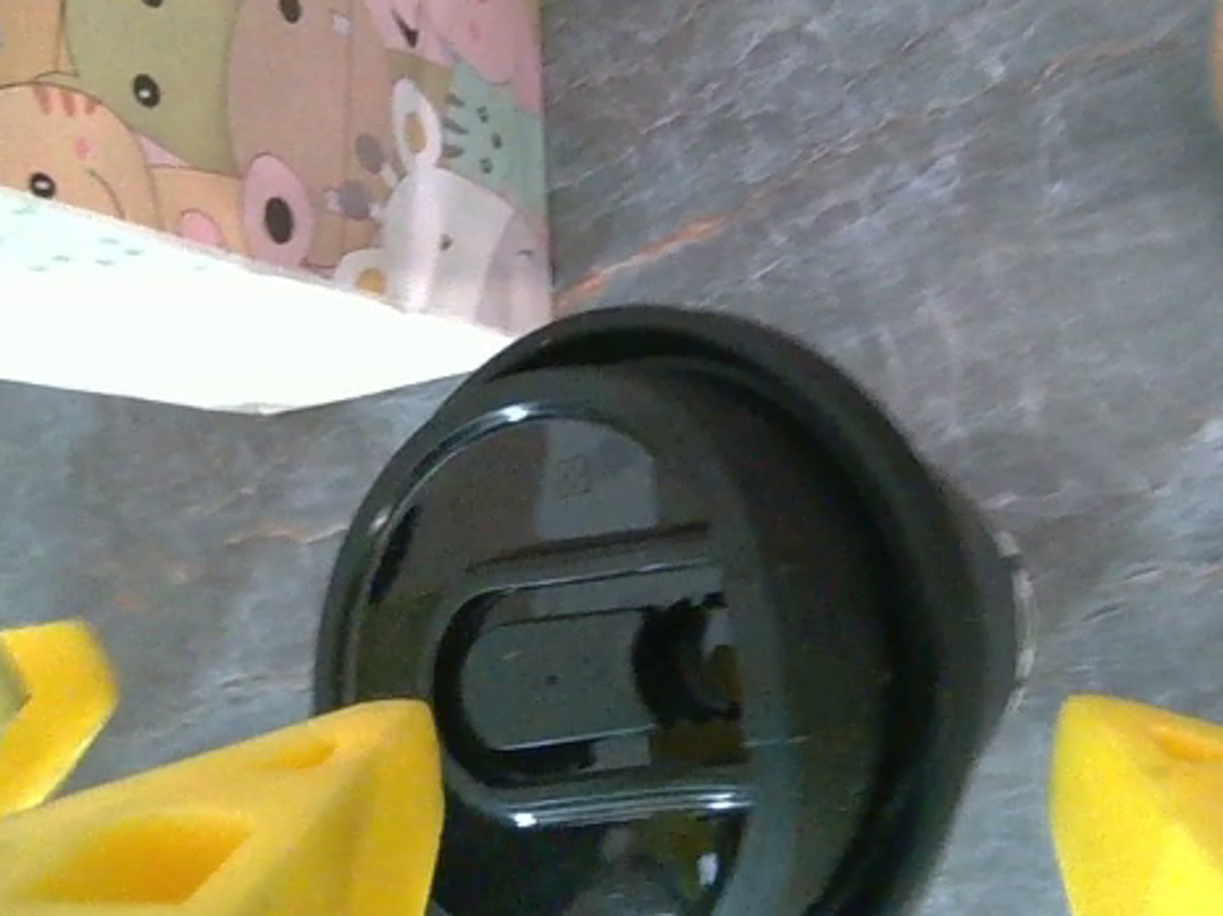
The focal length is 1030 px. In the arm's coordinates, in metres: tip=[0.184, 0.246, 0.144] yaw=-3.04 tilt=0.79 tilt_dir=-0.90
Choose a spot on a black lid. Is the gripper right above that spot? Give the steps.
Black lid: at (703, 625)
Spot straight below the gripper: (768, 738)
Offset right in the picture ~ -0.008 m
Offset up in the picture ~ 0.010 m
Picture right, in the arm's axes = (cos(yaw), sin(yaw)) = (cos(-3.04), sin(-3.04)) = (-0.995, -0.101)
Picture up, in the arm's axes = (-sin(yaw), cos(yaw)) = (0.101, -0.995)
Move = offset right * picture right + offset up * picture up = -0.008 * (-0.995, -0.101) + 0.010 * (0.101, -0.995) = (0.009, -0.009) m
Target = tip + move = (0.184, 0.246) + (0.009, -0.009) = (0.193, 0.237) m
Distance to move = sqrt(0.009**2 + (-0.009)**2) = 0.013 m
Lined up (within 0.02 m)? 0.013 < 0.02, so yes
